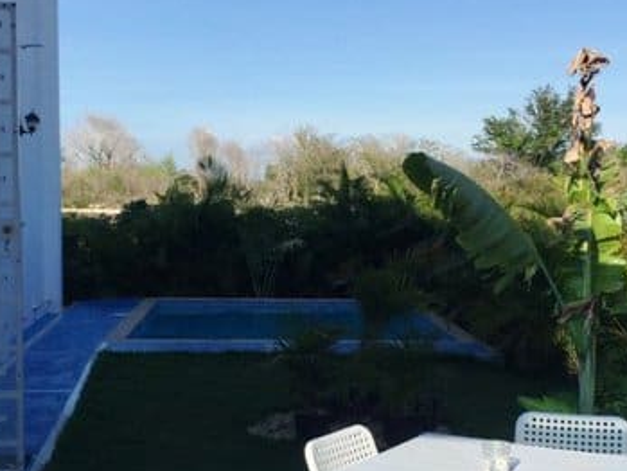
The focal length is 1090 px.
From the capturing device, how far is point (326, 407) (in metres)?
9.28

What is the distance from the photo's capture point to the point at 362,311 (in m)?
9.08

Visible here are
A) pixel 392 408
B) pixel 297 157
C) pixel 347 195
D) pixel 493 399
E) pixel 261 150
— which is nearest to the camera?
pixel 392 408

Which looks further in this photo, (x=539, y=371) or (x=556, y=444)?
(x=539, y=371)

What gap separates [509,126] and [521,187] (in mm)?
12993

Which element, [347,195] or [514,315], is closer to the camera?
[514,315]

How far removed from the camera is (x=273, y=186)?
1064 inches

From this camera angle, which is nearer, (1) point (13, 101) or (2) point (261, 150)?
(1) point (13, 101)

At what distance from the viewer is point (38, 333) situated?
15.1m

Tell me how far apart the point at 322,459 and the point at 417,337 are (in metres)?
5.01

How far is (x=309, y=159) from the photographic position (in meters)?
28.8

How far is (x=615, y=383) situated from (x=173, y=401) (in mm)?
4553

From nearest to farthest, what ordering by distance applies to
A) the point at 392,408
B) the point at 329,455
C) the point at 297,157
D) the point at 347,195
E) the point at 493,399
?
1. the point at 329,455
2. the point at 392,408
3. the point at 493,399
4. the point at 347,195
5. the point at 297,157

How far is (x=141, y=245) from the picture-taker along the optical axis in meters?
20.0

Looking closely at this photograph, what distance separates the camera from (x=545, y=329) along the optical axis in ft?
41.4

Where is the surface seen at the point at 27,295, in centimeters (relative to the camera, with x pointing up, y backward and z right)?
(-87, -1561, -410)

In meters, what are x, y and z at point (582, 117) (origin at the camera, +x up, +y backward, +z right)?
(0.68, -6.39, 1.56)

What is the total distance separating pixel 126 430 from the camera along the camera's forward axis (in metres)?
9.16

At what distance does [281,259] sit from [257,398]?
8.64 m

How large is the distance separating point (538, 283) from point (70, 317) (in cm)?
791

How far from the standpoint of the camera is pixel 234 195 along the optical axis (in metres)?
20.2

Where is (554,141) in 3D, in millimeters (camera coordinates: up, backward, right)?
(2609, -30684, 6702)

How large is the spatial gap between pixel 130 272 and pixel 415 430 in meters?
12.0
